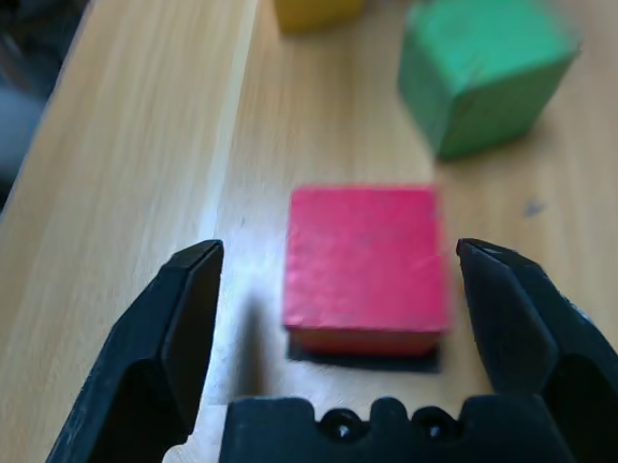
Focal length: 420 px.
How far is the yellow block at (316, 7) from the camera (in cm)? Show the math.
Actual span ≈ 4.3 cm
Edge pixels: (275, 7), (363, 7)
Apparent span = 363 - 275 = 88 px
Distance = focal length × actual span / apparent span = 420 × 4.3 / 88 = 20.5 cm
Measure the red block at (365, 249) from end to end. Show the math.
Actual span ≈ 5.0 cm
Edge pixels: (365, 188), (365, 354)
Apparent span = 354 - 188 = 166 px
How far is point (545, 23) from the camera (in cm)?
14.0
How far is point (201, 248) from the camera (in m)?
0.12
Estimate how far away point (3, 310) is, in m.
0.16
